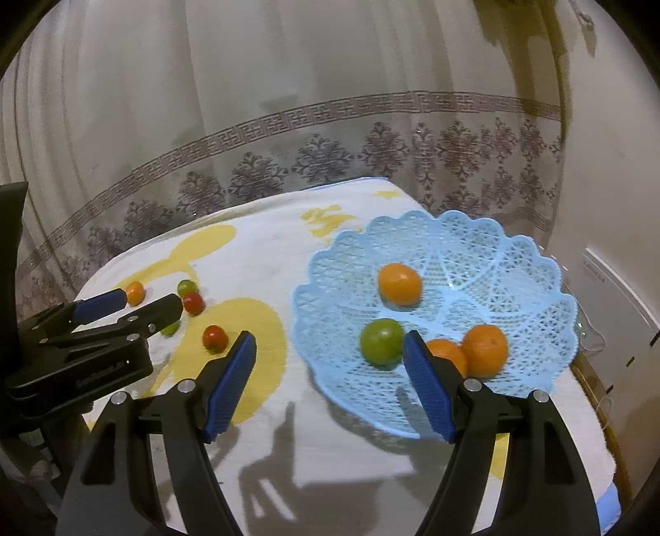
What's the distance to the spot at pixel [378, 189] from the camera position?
Approx. 44.4 cm.

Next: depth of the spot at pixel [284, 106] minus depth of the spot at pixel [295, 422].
Approx. 30.4 cm.

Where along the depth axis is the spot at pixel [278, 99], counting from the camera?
Approx. 45.4 cm.

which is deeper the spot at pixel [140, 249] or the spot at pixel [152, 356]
The spot at pixel [140, 249].

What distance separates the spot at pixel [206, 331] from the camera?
Approx. 23.3 cm.

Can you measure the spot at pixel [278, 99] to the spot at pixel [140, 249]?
Approx. 47.7 cm.

